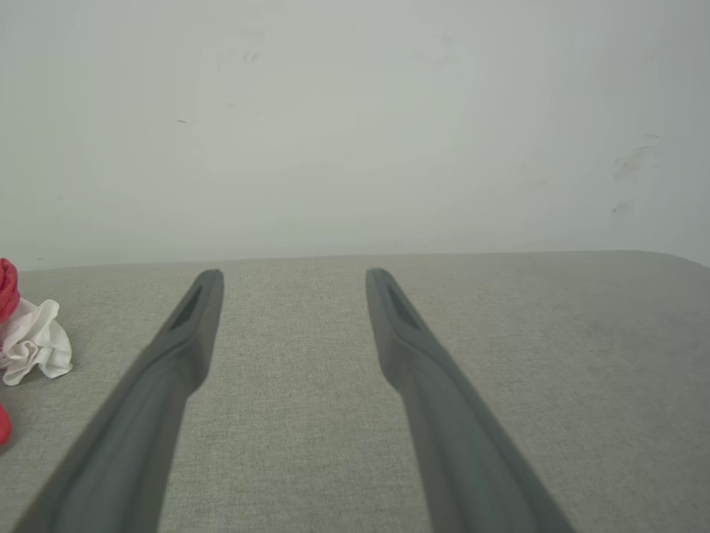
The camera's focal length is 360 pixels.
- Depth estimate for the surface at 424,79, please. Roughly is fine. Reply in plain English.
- Its depth is about 58cm.
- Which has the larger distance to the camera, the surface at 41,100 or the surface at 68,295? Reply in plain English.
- The surface at 41,100 is the more distant one.
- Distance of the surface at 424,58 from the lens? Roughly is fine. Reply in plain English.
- 57cm, roughly.
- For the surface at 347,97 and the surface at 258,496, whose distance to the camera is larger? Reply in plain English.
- The surface at 347,97, by depth.
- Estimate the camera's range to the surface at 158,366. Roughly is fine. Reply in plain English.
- Depth: 7cm.
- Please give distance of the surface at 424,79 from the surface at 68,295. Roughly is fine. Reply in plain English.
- About 58cm.
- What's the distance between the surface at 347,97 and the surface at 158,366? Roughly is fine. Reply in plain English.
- Around 57cm, point to point.
